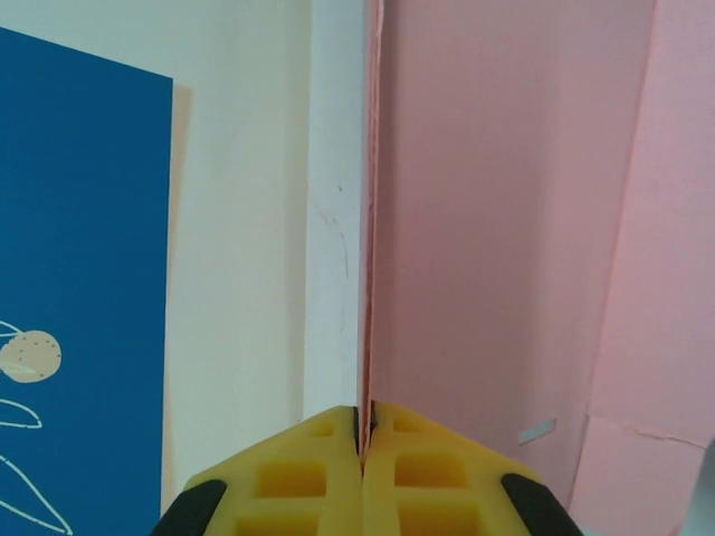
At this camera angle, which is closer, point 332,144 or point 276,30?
point 332,144

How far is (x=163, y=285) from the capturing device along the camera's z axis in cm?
36.0

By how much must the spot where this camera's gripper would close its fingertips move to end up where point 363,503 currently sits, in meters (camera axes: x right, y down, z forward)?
(-0.001, -0.004, -0.036)

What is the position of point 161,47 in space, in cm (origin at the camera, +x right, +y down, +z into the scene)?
(-16.6, -18.5, 36.7)

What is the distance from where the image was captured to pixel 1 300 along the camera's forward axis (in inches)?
11.64

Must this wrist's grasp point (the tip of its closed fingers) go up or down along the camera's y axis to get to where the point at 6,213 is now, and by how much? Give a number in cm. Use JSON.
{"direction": "up", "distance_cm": 7.2}

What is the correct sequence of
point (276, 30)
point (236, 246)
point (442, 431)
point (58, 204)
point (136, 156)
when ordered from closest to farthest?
point (442, 431) < point (58, 204) < point (136, 156) < point (236, 246) < point (276, 30)

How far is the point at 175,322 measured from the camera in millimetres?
364

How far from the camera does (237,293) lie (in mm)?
396

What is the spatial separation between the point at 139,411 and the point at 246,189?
0.682 feet

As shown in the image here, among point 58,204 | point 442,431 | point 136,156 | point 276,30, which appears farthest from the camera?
point 276,30

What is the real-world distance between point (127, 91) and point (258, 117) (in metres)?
0.112

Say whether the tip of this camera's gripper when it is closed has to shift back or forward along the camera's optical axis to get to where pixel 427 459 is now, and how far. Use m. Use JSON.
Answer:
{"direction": "back", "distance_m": 0.023}

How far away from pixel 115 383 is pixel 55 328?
0.059 metres

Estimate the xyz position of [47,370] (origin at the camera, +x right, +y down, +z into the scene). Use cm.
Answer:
(-22.1, 7.3, 30.9)

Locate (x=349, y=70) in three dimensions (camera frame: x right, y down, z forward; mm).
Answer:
(-8, -172, 384)

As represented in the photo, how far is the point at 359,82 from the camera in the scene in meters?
0.371

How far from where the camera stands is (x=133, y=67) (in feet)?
1.160

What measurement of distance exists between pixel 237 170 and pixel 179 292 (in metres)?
0.122

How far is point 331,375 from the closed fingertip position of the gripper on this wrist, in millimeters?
299

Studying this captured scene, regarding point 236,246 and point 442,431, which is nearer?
point 442,431

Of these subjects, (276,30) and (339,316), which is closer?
(339,316)

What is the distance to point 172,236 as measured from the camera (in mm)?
366

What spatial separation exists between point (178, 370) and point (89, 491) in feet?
0.338

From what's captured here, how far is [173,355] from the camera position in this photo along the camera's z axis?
361 millimetres

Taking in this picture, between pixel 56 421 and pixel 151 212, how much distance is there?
0.552ft

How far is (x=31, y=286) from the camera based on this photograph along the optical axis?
30.6cm
